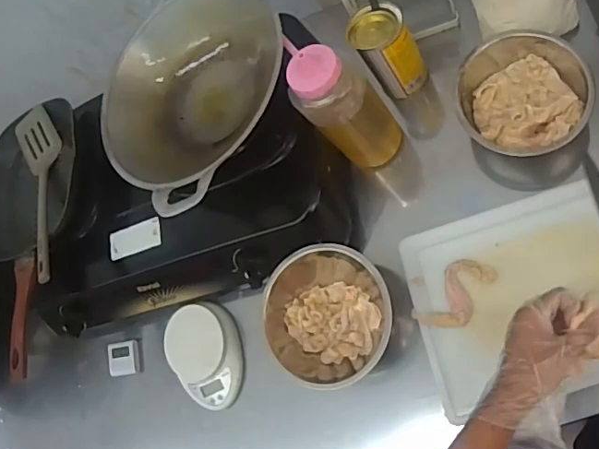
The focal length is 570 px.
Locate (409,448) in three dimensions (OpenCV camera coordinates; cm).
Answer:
(13.4, 29.9, 70.3)

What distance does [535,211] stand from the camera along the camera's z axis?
65.4 centimetres

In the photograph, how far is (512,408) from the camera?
46.7 centimetres

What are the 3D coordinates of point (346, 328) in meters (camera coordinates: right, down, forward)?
(0.057, 0.130, 0.703)

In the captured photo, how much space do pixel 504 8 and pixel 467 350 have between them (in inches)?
17.17

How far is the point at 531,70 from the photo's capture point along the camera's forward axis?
2.200 ft

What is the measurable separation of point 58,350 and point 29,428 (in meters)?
0.17

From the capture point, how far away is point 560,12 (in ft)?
2.13

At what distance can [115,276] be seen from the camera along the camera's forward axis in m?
0.88

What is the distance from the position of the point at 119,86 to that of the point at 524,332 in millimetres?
603

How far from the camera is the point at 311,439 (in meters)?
0.73

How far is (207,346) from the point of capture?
79.1 centimetres

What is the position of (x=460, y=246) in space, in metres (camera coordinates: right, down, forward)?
(0.196, 0.027, 0.671)

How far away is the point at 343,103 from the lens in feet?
2.02

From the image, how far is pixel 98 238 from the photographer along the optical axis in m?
0.85
